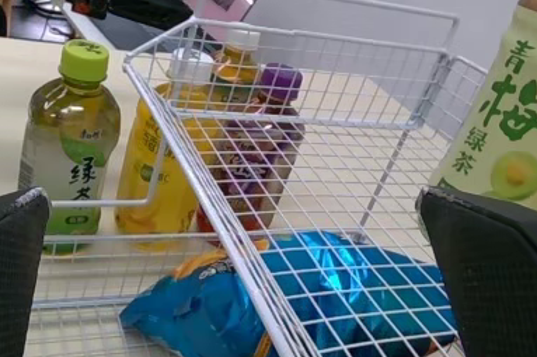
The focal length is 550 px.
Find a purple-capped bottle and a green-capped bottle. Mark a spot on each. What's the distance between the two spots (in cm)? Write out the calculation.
Purple-capped bottle: at (257, 147), depth ≈ 38.1 cm
Green-capped bottle: at (73, 126), depth ≈ 34.1 cm
Difference across the image ≈ 11.9 cm
Depth difference = 38.1 − 34.1 = 4.0 cm
Straight-line distance = √(difference across the image² + depth difference²) = √(11.9² + 4.0²) = 12.6 cm
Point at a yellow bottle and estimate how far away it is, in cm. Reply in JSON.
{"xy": [170, 213], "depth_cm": 39.2}
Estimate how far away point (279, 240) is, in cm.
29.1
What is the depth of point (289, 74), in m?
0.39
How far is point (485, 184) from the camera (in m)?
0.22
